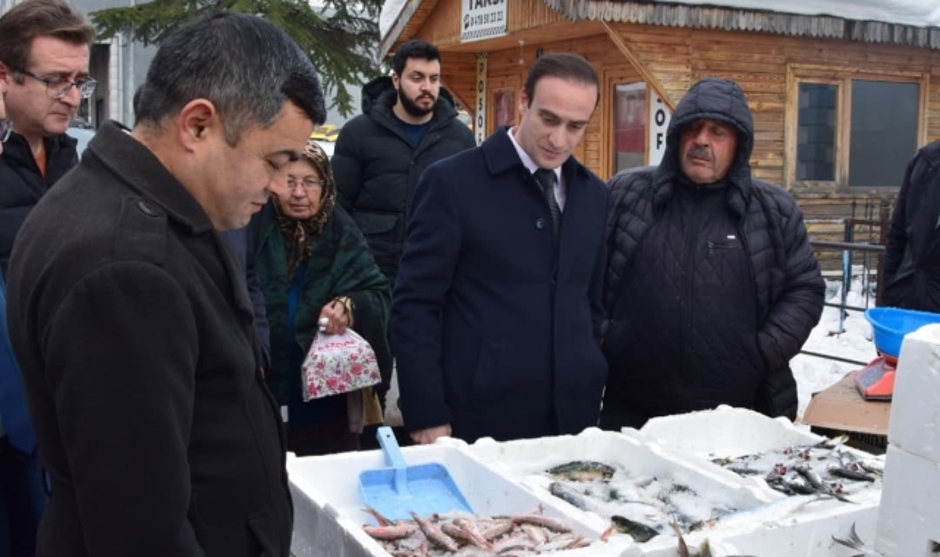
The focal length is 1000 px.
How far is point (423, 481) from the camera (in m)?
2.744
